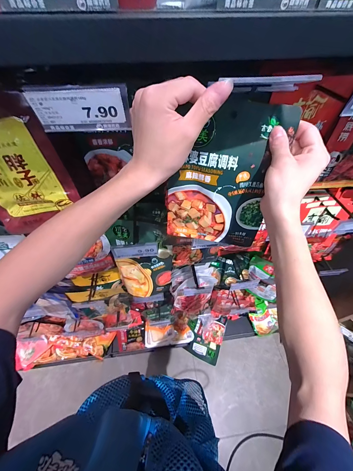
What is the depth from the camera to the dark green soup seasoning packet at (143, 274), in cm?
61.3
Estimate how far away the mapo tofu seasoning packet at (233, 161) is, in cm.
32.5
